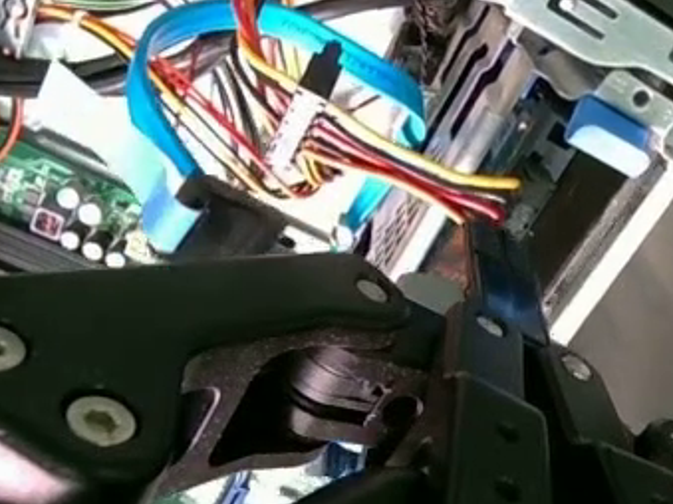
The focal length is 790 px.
I'd like the distance from the camera to the surface at (100, 292). Tell me briefly.

8.9 centimetres from the camera.

Of the surface at (670, 239) and the surface at (495, 239), is the latter farther from the camera? Reply YES or NO.

NO

distance from camera to the surface at (78, 383)? Tell me briefly.

Depth: 7.5 centimetres.

